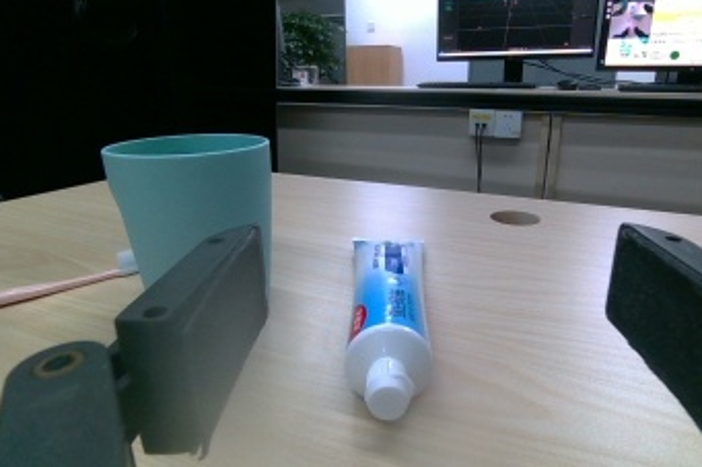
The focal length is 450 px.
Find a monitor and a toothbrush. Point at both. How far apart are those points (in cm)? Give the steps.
Monitor: at (515, 17), depth ~ 165.3 cm
Toothbrush: at (19, 295), depth ~ 28.5 cm
Difference across the image ~ 104.7 cm
Depth difference = 165.3 - 28.5 = 136.8 cm
Straight-line distance = sqrt(difference across the image**2 + depth difference**2) = sqrt(104.7**2 + 136.8**2) = 172.3 cm
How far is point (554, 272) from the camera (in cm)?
32.4
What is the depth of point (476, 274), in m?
0.321
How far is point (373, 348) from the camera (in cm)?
18.4
